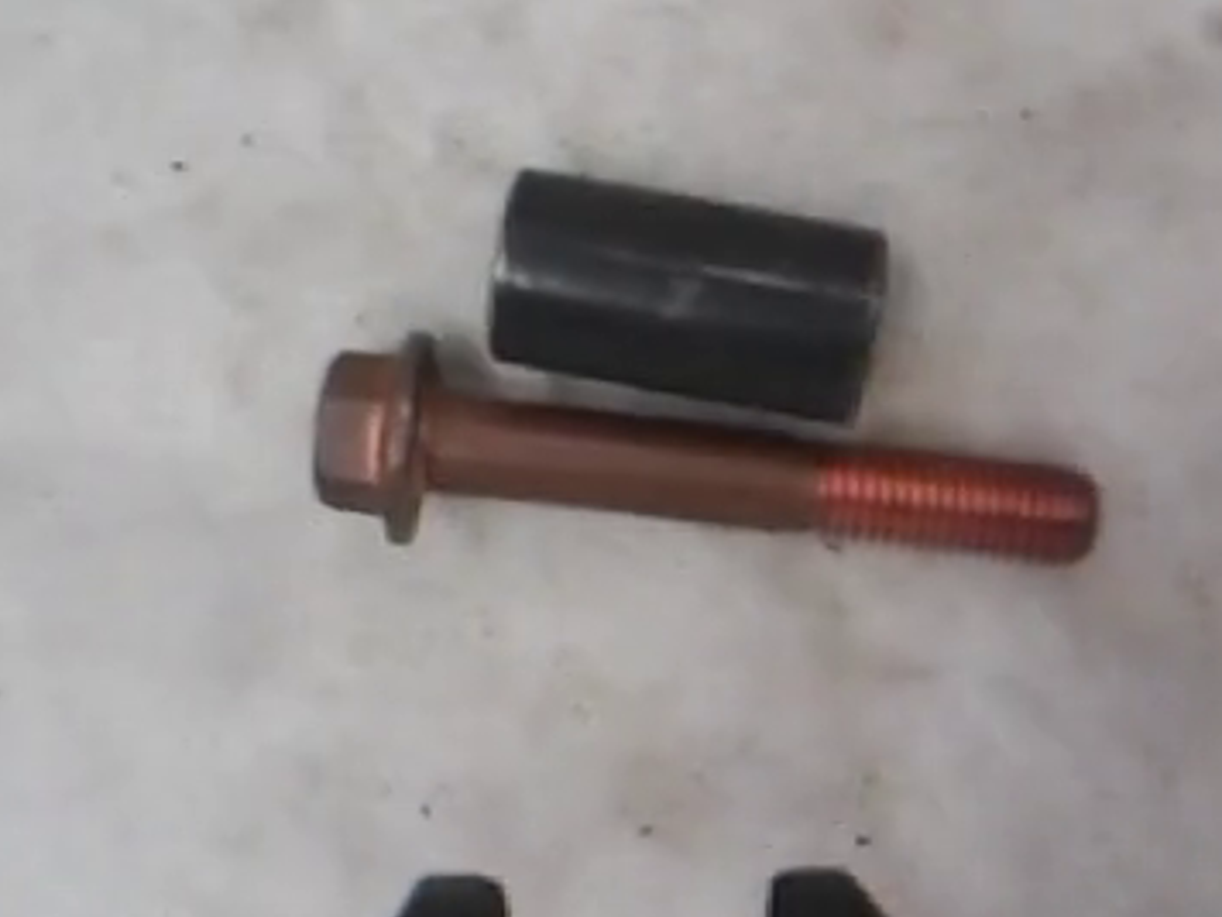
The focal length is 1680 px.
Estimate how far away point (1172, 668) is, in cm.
17.1
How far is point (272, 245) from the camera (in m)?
0.16
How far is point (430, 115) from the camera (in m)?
0.16
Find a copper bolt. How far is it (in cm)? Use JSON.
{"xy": [708, 472], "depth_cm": 15.7}
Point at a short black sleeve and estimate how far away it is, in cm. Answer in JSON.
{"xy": [688, 293], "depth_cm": 14.8}
